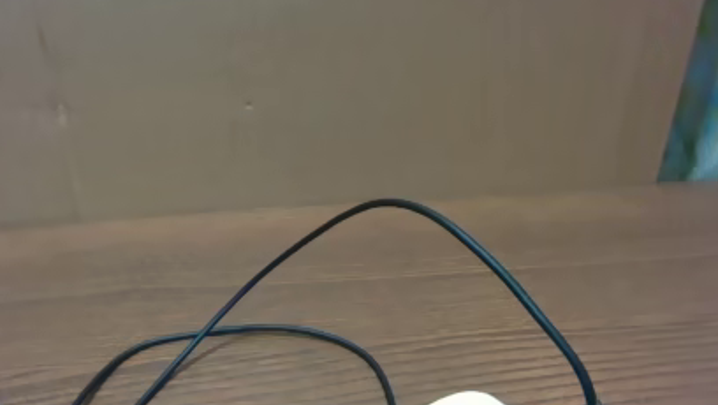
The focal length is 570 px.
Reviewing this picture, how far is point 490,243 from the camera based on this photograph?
0.568 meters

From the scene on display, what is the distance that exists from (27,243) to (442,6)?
487mm

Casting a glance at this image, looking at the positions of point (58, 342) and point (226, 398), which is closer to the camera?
point (226, 398)

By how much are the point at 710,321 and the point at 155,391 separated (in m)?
0.409

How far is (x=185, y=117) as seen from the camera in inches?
23.05

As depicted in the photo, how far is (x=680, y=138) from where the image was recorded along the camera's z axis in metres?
0.726

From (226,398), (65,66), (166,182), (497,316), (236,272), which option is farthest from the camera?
(166,182)

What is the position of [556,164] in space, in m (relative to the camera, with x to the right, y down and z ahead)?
(0.227, -0.043, 0.687)

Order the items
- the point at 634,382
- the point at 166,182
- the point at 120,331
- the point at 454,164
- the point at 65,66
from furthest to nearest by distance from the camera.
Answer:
the point at 454,164 → the point at 166,182 → the point at 65,66 → the point at 120,331 → the point at 634,382

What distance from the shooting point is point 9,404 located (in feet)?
1.130

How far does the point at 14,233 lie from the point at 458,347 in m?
0.470

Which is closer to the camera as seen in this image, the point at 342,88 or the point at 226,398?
the point at 226,398

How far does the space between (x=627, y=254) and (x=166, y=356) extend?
16.50 inches

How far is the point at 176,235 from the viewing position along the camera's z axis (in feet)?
1.878

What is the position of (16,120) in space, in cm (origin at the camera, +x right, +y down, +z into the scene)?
(-34.9, -8.4, 55.4)

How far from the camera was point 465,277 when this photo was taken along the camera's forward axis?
0.504 metres

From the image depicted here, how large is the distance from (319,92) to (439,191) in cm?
18.1

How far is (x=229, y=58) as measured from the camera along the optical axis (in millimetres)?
574

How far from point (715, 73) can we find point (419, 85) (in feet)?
1.150

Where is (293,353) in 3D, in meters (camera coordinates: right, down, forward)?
(-0.047, 0.107, 0.401)

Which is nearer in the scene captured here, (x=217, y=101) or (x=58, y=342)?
(x=58, y=342)

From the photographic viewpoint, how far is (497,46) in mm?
622

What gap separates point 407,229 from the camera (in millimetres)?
592
